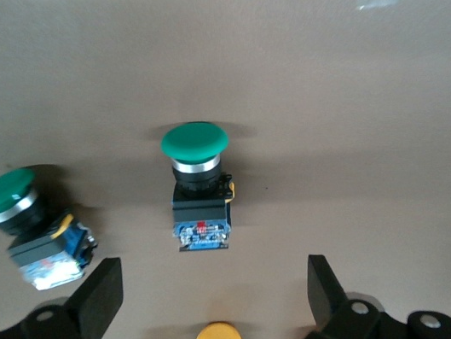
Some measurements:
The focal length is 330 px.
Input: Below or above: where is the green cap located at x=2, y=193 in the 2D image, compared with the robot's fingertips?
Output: above
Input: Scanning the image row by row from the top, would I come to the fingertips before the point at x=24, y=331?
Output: yes
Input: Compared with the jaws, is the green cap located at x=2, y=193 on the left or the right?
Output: left
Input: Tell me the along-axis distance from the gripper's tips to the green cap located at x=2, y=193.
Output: 1.3 inches
